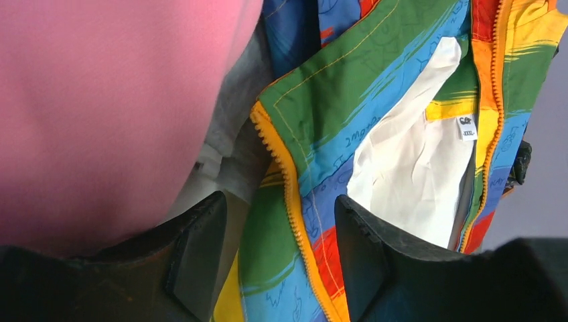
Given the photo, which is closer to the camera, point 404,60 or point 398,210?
point 404,60

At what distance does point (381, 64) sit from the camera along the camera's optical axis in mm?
143

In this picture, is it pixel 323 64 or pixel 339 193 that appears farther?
pixel 339 193

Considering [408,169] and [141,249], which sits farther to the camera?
[408,169]

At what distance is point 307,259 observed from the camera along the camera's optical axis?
0.174 m

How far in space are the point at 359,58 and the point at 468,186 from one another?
0.177 m

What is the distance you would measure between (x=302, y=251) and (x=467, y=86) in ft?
0.615

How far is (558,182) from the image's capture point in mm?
514

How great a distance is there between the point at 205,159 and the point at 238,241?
56 mm

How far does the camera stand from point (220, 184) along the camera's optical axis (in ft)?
0.519

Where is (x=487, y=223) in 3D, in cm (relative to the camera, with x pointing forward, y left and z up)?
(30.7, -21.8, -6.5)

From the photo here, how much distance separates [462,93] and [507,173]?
11.9 centimetres

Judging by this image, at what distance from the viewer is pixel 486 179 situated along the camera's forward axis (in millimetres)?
259

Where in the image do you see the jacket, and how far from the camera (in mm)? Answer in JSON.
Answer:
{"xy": [375, 100], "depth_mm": 151}

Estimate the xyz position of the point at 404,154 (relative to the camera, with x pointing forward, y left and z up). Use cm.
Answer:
(22.8, -9.6, 0.7)

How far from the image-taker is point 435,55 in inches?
7.12

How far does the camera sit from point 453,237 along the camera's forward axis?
253mm

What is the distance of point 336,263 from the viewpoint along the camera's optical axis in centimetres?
20.0
